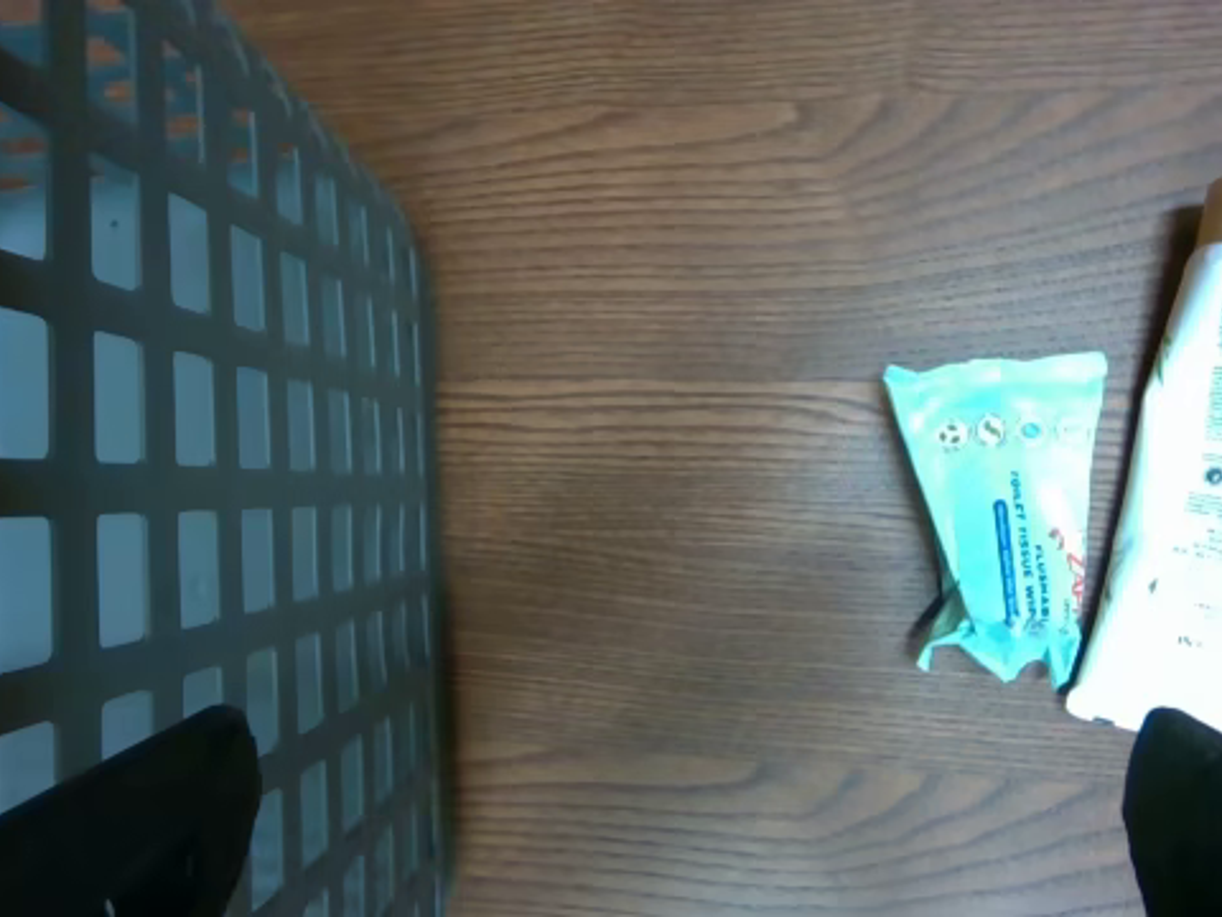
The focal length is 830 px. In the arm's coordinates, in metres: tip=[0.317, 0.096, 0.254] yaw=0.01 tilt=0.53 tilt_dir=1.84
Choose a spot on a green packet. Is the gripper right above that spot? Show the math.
Green packet: at (994, 416)
Going straight down, the gripper lands at: (766, 577)
Offset right in the image ≈ 0.088 m
Offset up in the image ≈ 0.065 m
Image right, in the arm's axes = (cos(yaw), sin(yaw)) = (cos(0.01), sin(0.01)) = (1.000, 0.010)
Image up, in the arm's axes = (-sin(yaw), cos(yaw)) = (-0.010, 1.000)
Move = offset right * image right + offset up * image up = 0.088 * (1.000, 0.010) + 0.065 * (-0.010, 1.000) = (0.087, 0.066) m
Target = tip + move = (0.317, 0.096) + (0.087, 0.066) = (0.404, 0.162) m
Distance to move = sqrt(0.087^2 + 0.066^2) = 0.109 m
Lined up (within 0.02 m)? 0.109 >= 0.02, so no
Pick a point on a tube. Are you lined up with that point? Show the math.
Tube: at (1192, 650)
Going straight down, the gripper lands at: (766, 577)
Offset right in the image ≈ 0.160 m
Offset up in the image ≈ -0.022 m
Image right, in the arm's axes = (cos(yaw), sin(yaw)) = (cos(0.01), sin(0.01)) = (1.000, 0.010)
Image up, in the arm's axes = (-sin(yaw), cos(yaw)) = (-0.010, 1.000)
Move = offset right * image right + offset up * image up = 0.160 * (1.000, 0.010) + (-0.022) * (-0.010, 1.000) = (0.160, -0.020) m
Target = tip + move = (0.317, 0.096) + (0.160, -0.020) = (0.477, 0.076) m
Distance to move = sqrt(0.160^2 + (-0.020)^2) = 0.161 m
Lined up (within 0.02 m)? 0.161 >= 0.02, so no
